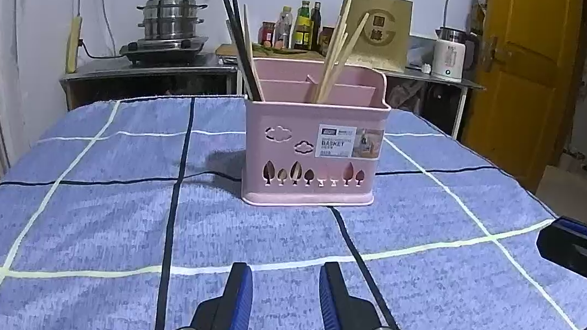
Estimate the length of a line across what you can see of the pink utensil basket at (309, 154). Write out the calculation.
Real size ≈ 13.7 cm
Opposite edges: (246, 131), (382, 138)
Size in pixels = √((382 − 246)² + (138 − 131)²) = 136 px
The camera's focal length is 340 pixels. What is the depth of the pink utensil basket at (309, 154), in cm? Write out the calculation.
Depth = focal length × real size ÷ size in pixels = 340 × 13.7 ÷ 136 = 34.2 cm
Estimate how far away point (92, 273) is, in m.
0.23
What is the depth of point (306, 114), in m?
0.31
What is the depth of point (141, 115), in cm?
55.7
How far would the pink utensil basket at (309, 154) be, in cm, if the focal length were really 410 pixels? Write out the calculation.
Depth = focal length × real size ÷ size in pixels = 410 × 13.7 ÷ 136 = 41.3 cm
